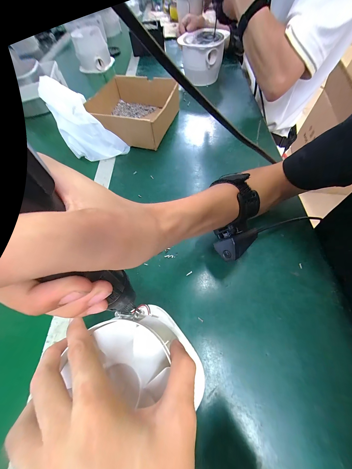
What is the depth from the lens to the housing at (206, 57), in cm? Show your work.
Edge pixels: (203, 28), (203, 86)
Actual size across the view ~ 19.2 cm
Size in pixels = 86 - 28 = 58 px
Focal length ~ 170 px
Depth = focal length * actual size / size in pixels = 170 * 19.2 / 58 = 56.3 cm
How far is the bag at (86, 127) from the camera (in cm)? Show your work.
Edge pixels: (39, 77), (112, 158)
Actual size across the view ~ 26.2 cm
Size in pixels = sqrt((112 - 39)**2 + (158 - 77)**2) = 109 px
Depth = focal length * actual size / size in pixels = 170 * 26.2 / 109 = 40.9 cm
